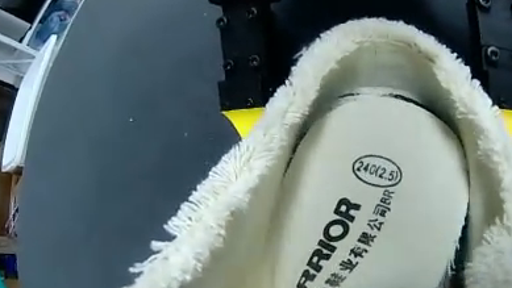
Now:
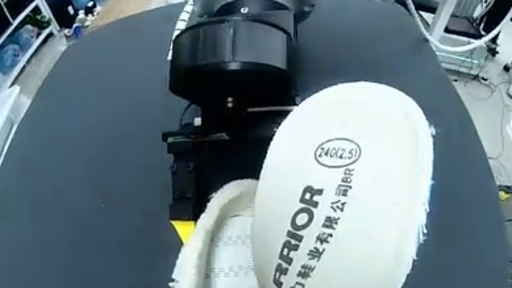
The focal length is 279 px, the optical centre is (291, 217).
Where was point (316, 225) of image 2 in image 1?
moved
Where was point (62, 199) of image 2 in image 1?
[89, 126]
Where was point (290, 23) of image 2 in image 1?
out of view
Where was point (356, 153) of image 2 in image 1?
moved
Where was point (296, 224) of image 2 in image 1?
moved
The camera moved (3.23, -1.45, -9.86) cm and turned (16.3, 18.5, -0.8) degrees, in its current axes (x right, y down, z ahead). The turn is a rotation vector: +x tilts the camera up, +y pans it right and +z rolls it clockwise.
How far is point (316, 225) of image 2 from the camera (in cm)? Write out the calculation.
In image 1: it moved, so can't triangulate
Depth ≈ 8.9 cm
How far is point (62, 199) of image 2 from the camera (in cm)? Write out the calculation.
In image 1: (89, 126)
Lens distortion: too large to triangulate
Depth ≈ 23.2 cm
